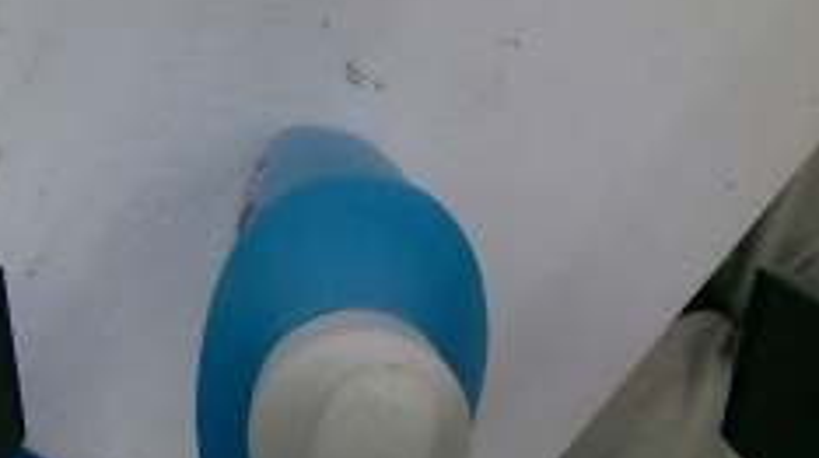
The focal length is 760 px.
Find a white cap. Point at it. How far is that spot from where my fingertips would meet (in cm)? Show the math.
Where the fingertips would meet: pixel (372, 293), depth: about 11.2 cm
White cap: pixel (358, 421), depth: about 10.2 cm
Ahead = object depth - fingertip depth = 10.2 - 11.2 = -1.0 cm
Right of the fingertips: about -0.3 cm
Down from the fingertips: about 1.7 cm
Distance = sqrt(ahead^2 + right^2 + down^2) = sqrt((-1.0)^2 + (-0.3)^2 + 1.7^2) = 2.0 cm
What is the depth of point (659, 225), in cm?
29.8
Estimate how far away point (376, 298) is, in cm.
12.2
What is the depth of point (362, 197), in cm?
13.4
